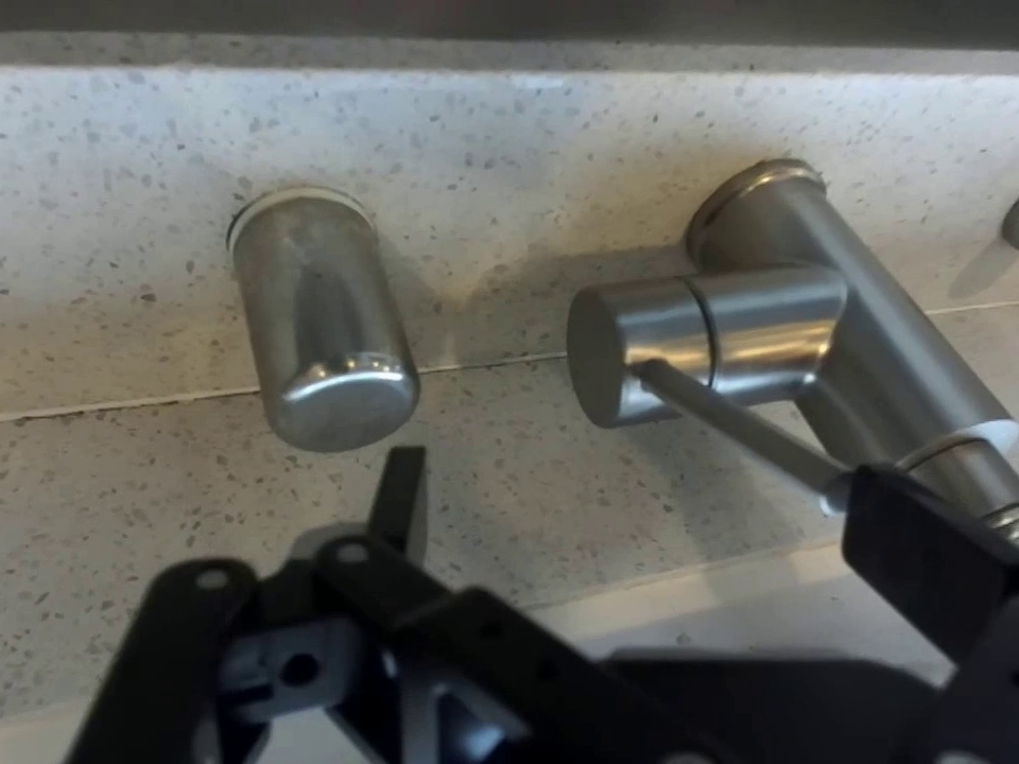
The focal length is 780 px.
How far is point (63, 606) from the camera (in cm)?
23.1
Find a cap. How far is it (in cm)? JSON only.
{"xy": [325, 329], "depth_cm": 20.6}
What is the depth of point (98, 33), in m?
0.191
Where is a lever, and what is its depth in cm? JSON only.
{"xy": [740, 429], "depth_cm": 18.5}
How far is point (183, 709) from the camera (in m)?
0.084
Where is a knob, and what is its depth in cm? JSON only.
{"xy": [650, 345], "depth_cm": 22.6}
